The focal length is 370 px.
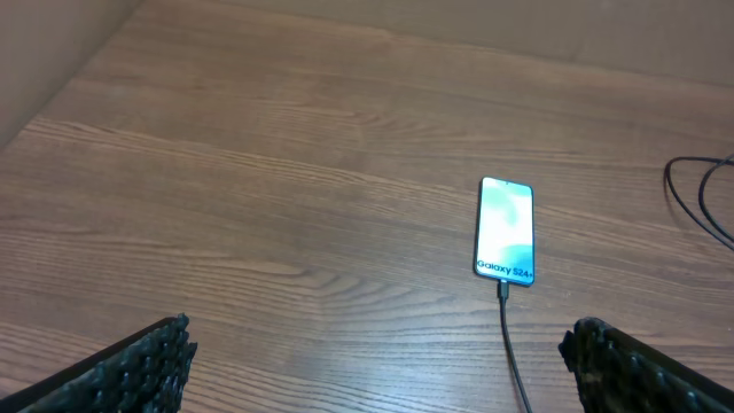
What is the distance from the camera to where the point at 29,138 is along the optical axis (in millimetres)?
529

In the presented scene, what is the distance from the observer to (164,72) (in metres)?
0.624

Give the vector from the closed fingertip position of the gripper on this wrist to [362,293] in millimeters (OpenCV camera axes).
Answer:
(-5, 68, 348)

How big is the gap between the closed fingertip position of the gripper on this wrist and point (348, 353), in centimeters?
33.5

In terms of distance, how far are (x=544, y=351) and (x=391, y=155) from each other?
327mm

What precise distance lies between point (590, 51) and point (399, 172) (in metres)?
0.497

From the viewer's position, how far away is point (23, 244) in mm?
442

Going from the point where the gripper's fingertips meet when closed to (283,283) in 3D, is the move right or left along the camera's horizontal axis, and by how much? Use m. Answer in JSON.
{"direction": "left", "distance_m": 0.099}

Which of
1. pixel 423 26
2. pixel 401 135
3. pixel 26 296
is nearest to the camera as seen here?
pixel 26 296

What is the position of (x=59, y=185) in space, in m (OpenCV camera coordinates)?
(-0.412, -0.029, 0.490)

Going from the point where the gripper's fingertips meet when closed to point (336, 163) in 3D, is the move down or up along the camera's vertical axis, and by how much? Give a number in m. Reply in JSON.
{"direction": "up", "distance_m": 0.098}

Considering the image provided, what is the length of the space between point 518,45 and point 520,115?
19.3 centimetres

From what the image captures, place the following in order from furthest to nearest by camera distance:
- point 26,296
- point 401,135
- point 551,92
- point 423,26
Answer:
point 423,26 → point 551,92 → point 401,135 → point 26,296

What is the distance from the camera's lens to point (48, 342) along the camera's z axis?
1.270 feet

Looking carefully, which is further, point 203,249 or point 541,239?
point 541,239

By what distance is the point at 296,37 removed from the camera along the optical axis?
707mm

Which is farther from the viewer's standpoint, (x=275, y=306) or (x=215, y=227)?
(x=215, y=227)

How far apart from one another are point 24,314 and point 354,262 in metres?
0.365

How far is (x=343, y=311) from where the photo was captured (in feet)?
1.410

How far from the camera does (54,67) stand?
586mm

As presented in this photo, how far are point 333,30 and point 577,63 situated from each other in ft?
1.609

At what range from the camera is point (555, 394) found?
1.310 feet

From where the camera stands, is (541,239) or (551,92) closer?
(541,239)

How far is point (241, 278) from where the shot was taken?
1.448ft

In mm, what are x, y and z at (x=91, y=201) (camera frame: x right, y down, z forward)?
(-362, -8, 481)

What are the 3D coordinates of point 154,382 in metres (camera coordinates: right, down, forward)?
(-0.047, 0.039, 0.081)

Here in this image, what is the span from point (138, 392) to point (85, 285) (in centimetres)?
44.4
